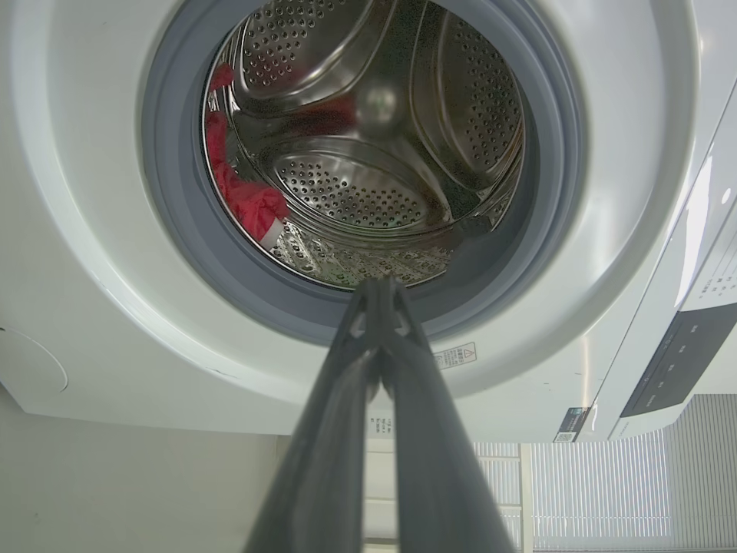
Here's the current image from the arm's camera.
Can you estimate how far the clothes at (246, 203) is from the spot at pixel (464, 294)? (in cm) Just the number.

28.0

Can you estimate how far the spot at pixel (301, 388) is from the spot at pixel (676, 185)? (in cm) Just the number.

40.0

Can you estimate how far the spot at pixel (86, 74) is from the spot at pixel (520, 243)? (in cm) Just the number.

35.9

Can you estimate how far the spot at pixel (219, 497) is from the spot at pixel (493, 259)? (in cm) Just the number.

110.0

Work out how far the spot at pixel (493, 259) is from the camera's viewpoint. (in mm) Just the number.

357

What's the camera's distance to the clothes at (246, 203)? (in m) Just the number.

0.465

